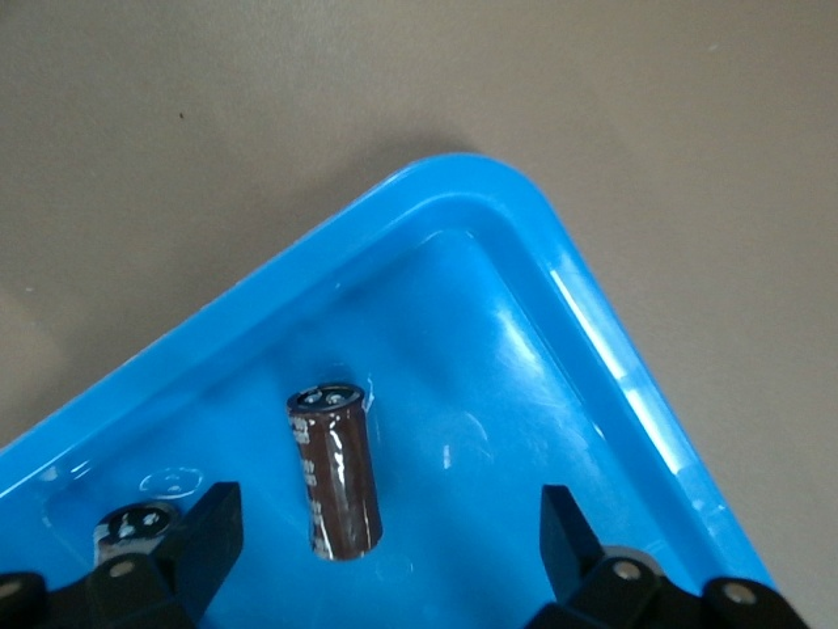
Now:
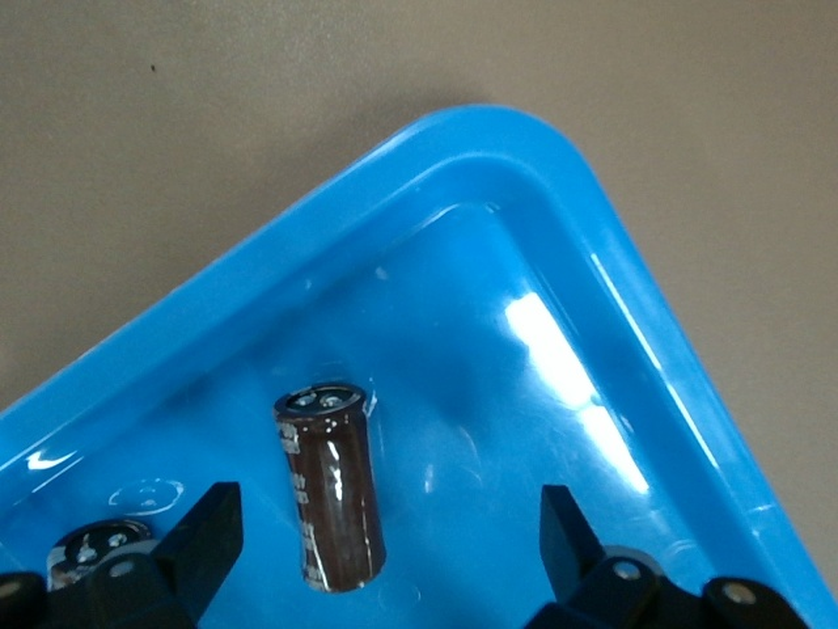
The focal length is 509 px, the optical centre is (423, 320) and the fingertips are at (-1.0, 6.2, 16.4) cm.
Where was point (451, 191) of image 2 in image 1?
[436, 221]
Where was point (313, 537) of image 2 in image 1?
[320, 514]
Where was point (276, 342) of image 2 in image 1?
[287, 348]
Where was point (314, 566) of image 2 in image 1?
[322, 539]
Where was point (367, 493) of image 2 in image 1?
[366, 476]
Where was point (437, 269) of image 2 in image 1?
[427, 285]
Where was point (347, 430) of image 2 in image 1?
[349, 424]
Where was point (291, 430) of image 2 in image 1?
[302, 423]
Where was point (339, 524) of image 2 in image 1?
[343, 503]
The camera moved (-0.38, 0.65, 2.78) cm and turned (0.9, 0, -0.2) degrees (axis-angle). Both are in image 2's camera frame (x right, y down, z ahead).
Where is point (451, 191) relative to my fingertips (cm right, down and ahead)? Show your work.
In image 1: (436, 221)
Lens distortion: small
With the camera's turn undone = (436, 221) rotated by (-0.9, 0, 0.2) degrees = (436, 229)
Disparity in y = 229 - 191 = 38 px
Pixels from centre = 229 - 320 = -91 px
Depth = (focal length * move down - pixels from centre * move ahead) / disparity = (509 * 0.65 - (-91) * 2.78) / 38 = (330.85 - (-252.98)) / 38 = 583.83 / 38 = 15.4 cm
Right of the camera = (x - centre x) * depth / focal length = (451 - 423) * 15.4 / 509 = 0.8 cm
Down from the camera = (y - centre y) * depth / focal length = (191 - 320) * 15.4 / 509 = -3.9 cm
Offset = (right, down, depth) - fingertips = (0.8, -3.9, 15.4) - (-1.0, 6.2, 16.4) = (1.8, -10.1, -1.0) cm
Between the fingers? no
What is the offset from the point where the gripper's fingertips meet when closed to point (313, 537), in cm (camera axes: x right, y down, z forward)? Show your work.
In image 1: (320, 514)
Lens distortion: small
With the camera's turn undone = (320, 514) rotated by (-0.9, 0, 0.2) degrees = (319, 523)
Disparity in y = 523 - 537 = -14 px
Pixels from centre = 523 - 320 = 203 px
Depth = (focal length * move down - pixels from centre * move ahead) / disparity = (509 * 0.65 - 203 * 2.78) / (-14) = (330.85 - 564.34) / (-14) = -233.49 / (-14) = 16.7 cm
Right of the camera = (x - centre x) * depth / focal length = (313 - 423) * 16.7 / 509 = -3.6 cm
Down from the camera = (y - centre y) * depth / focal length = (537 - 320) * 16.7 / 509 = 7.1 cm
Offset = (right, down, depth) - fingertips = (-3.6, 7.1, 16.7) - (-1.0, 6.2, 16.4) = (-2.6, 0.9, 0.3) cm
Between the fingers? maybe
